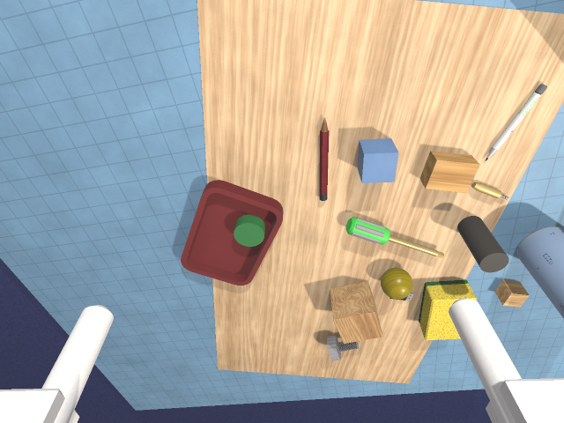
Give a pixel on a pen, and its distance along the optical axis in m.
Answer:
[517,119], 0.362 m

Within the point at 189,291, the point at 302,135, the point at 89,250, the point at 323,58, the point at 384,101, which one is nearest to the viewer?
the point at 323,58

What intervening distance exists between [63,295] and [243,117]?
427mm

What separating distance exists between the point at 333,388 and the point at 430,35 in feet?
2.08

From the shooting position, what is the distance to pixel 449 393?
205.2 centimetres

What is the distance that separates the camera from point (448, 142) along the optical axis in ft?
1.26

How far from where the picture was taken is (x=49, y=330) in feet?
6.00

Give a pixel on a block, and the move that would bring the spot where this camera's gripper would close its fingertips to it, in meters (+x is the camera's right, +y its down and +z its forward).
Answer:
(448, 172), offset (0.181, -0.073, 0.271)

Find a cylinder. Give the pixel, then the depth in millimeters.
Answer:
(482, 244), 402 millimeters

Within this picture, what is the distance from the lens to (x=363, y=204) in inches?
17.23

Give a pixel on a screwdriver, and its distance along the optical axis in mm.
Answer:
(382,235), 436 mm

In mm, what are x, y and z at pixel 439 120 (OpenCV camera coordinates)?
(166, -96, 372)

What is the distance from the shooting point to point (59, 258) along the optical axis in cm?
51.2

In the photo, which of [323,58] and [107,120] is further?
[107,120]

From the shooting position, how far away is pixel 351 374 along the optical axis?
664mm

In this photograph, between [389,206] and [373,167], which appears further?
[389,206]

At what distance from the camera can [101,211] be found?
1.507ft

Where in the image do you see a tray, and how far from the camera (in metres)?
[217,230], 0.466 metres

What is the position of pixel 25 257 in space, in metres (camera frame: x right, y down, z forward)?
(-0.375, 0.068, 0.513)

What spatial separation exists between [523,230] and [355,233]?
221mm

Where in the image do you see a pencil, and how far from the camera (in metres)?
(323, 161), 0.394 metres

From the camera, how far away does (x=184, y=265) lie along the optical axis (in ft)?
1.59
